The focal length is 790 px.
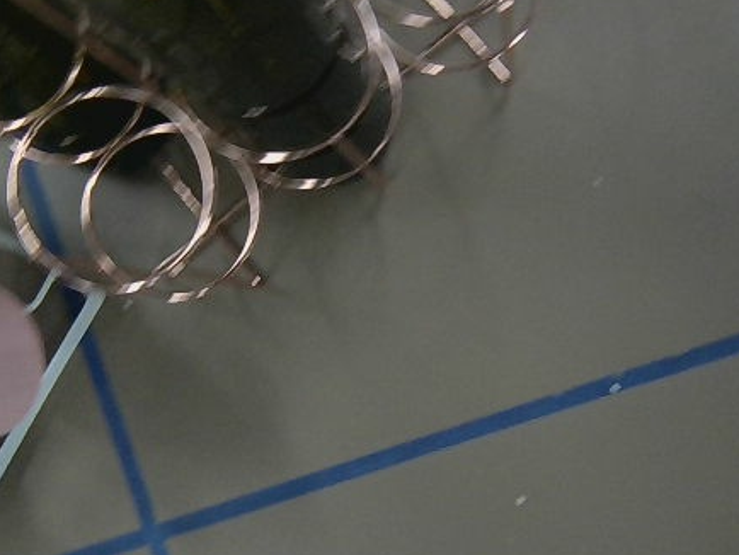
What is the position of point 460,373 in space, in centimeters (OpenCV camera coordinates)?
(4.8, 5.1, 41.5)

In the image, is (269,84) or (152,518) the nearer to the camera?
(269,84)

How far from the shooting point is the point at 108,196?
0.454 metres

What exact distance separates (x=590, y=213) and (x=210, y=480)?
9.81 inches

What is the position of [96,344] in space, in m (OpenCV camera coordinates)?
(-0.152, 0.038, 0.449)

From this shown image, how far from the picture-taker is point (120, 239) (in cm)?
45.1

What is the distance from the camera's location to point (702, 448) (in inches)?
15.43

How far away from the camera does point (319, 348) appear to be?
428 millimetres

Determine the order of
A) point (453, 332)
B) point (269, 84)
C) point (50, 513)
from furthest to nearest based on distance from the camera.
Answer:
1. point (50, 513)
2. point (453, 332)
3. point (269, 84)

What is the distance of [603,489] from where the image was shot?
398 millimetres

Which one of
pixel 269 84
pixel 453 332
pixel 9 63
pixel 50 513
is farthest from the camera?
pixel 50 513

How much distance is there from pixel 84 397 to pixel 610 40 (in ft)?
1.134

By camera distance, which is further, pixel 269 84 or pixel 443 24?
pixel 443 24

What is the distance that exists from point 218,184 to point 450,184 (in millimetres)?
127

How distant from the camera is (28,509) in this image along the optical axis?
17.62 inches

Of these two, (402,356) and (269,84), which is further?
(402,356)

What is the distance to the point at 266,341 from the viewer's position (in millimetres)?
433

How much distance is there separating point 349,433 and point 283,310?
75mm

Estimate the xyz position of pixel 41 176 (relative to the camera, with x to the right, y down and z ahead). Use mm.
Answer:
(-186, -57, 462)

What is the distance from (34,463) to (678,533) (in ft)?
1.149

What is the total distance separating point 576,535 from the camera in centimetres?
39.9

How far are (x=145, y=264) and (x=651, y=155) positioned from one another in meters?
0.279

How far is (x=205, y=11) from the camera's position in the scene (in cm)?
24.9
